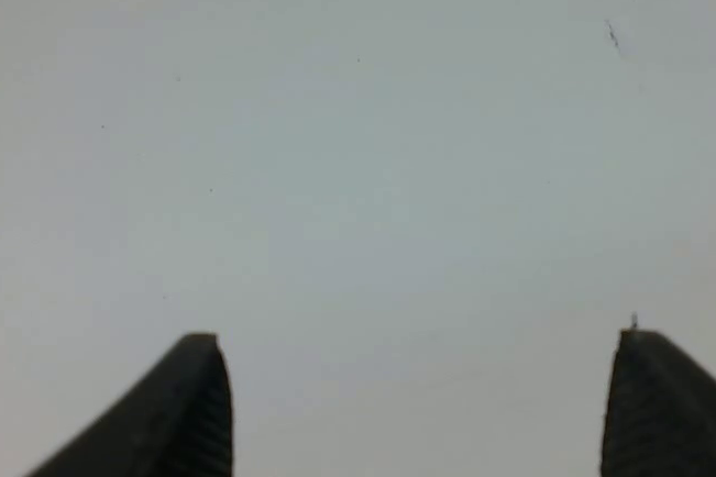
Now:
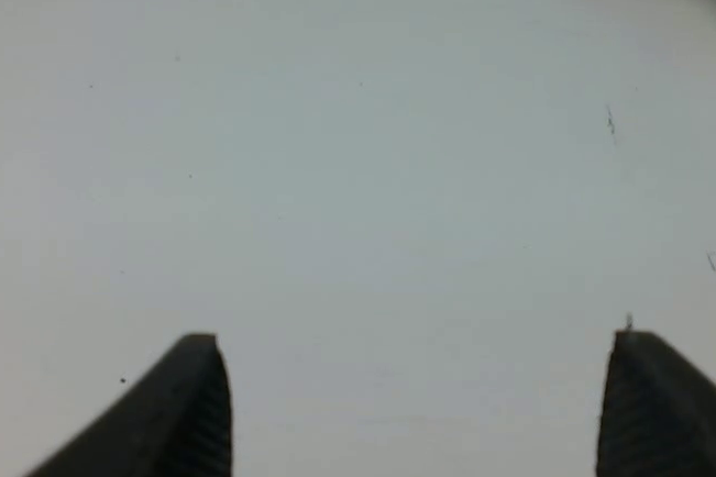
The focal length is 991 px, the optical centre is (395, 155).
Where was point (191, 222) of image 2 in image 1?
[222, 232]
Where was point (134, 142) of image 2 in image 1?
[154, 168]
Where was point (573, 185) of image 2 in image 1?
[587, 106]
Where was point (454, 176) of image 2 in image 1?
[467, 126]
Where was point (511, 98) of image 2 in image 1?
[510, 36]
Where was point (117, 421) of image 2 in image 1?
on the gripper
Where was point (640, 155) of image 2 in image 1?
[649, 60]
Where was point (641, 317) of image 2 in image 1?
[678, 221]
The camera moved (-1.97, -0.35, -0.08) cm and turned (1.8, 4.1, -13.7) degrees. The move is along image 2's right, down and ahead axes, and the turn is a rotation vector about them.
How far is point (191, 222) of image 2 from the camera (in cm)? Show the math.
Same point in image 1: (222, 232)
Lens distortion: small
Corrected for the turn = (222, 232) rotated by (-1.8, -4.1, 13.7) degrees = (131, 212)
Disparity in x = 131 − 191 = -60 px
Pixels from centre = 131 − 395 = -264 px
Depth = (focal length × move right − pixels from centre × move ahead) ÷ disparity = (991 × (-1.97) − (-264) × (-0.08)) ÷ (-60) = (-1952.27 − 21.12) ÷ (-60) = -1973.39 ÷ (-60) = 32.9 cm
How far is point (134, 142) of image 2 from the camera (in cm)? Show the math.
Same point in image 1: (154, 168)
Lens distortion: small
Corrected for the turn = (154, 168) rotated by (-1.8, -4.1, 13.7) degrees = (78, 132)
Disparity in x = 78 − 134 = -56 px
Pixels from centre = 78 − 395 = -317 px
Depth = (focal length × move right − pixels from centre × move ahead) ÷ disparity = (991 × (-1.97) − (-317) × (-0.08)) ÷ (-56) = (-1952.27 − 25.36) ÷ (-56) = -1977.63 ÷ (-56) = 35.3 cm
